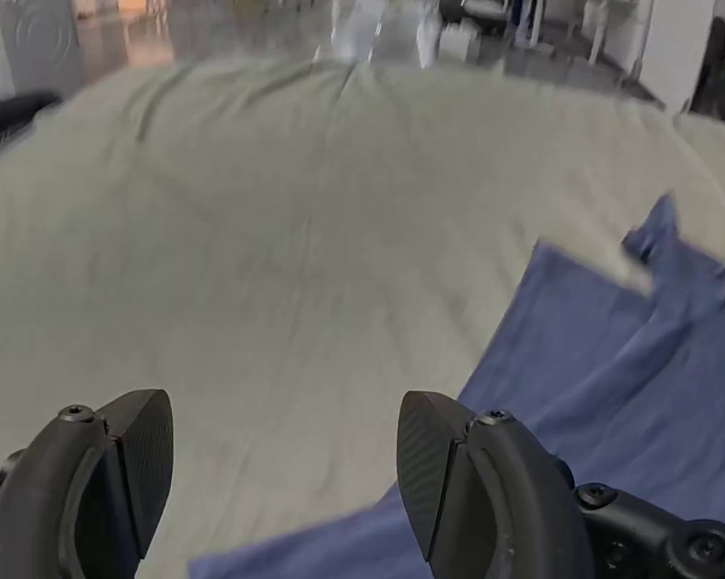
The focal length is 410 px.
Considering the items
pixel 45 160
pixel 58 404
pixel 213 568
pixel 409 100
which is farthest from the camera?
pixel 409 100

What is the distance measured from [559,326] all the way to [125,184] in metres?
0.53

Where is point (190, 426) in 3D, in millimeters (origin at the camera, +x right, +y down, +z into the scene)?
(-115, 100, 259)

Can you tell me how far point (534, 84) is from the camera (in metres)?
0.86

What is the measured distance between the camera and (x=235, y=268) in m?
0.37

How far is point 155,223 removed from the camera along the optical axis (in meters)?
0.41

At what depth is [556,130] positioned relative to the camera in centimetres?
66.4

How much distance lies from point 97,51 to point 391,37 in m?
3.11

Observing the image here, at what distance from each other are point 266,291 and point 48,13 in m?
2.44

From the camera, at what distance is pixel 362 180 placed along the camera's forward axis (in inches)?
19.32

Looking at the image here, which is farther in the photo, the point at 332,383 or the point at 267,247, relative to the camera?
the point at 267,247

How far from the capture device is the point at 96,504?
0.06 meters

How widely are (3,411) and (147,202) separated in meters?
0.29

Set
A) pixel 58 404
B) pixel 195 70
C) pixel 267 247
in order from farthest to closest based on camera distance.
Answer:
pixel 195 70 → pixel 267 247 → pixel 58 404

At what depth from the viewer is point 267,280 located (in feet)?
1.19

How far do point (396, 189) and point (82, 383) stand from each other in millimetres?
393

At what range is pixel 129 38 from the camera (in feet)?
11.09

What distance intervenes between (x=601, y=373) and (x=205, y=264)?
374 millimetres

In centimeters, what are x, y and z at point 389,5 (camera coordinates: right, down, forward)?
(51.6, -378.5, 459.6)

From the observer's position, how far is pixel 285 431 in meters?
0.27

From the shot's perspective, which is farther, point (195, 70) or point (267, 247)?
point (195, 70)

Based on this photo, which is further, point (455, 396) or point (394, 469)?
point (455, 396)

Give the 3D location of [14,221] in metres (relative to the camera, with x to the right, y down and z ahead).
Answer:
(-0.442, -0.070, 0.384)
